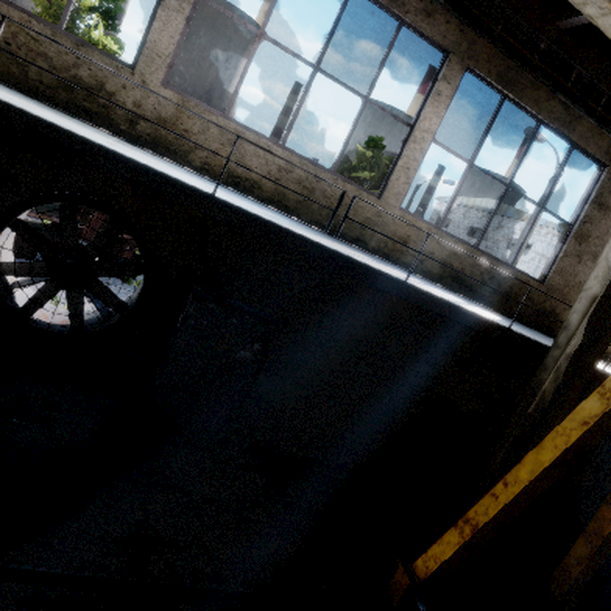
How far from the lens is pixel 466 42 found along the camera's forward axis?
25.9ft

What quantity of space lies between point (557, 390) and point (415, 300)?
7.90ft

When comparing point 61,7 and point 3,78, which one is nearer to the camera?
point 3,78

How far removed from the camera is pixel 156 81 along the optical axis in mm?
7135

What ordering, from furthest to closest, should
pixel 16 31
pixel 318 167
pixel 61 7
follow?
pixel 61 7
pixel 318 167
pixel 16 31

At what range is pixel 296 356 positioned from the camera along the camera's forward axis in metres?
8.92

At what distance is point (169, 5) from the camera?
688cm

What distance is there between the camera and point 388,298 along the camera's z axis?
9.00 metres

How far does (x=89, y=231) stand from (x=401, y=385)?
10.6 metres

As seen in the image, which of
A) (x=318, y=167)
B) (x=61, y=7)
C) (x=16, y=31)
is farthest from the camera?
(x=61, y=7)

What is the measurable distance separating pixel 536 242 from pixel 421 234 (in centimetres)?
3284

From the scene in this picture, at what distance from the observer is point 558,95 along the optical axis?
850 cm

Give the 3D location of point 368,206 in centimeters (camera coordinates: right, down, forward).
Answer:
(111, -168, 837)

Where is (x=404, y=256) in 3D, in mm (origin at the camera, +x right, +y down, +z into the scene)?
(1817, -887, 8813)

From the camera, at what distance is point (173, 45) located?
7044 millimetres

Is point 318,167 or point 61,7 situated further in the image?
point 61,7

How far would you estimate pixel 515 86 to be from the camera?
8301 millimetres

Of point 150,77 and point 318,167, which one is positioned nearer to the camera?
point 150,77

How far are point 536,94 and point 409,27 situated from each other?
2663 millimetres

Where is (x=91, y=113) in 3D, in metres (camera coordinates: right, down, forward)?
(-2.85, -2.61, 7.09)

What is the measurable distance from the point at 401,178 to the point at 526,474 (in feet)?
16.5

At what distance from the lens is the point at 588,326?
648cm

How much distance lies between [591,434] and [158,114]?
7049 millimetres
